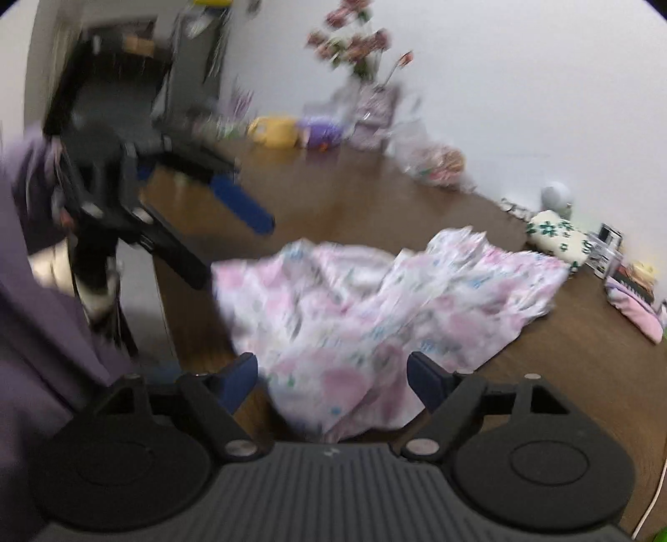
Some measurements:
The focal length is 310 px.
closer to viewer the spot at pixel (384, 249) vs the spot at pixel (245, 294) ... the spot at pixel (245, 294)
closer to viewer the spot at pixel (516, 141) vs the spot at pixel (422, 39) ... the spot at pixel (516, 141)
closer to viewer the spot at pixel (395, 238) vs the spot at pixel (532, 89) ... the spot at pixel (395, 238)
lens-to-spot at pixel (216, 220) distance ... 35 centimetres
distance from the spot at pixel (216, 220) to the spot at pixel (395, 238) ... 22 centimetres
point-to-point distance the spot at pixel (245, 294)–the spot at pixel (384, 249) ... 19 centimetres
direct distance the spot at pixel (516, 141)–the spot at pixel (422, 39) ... 50 centimetres
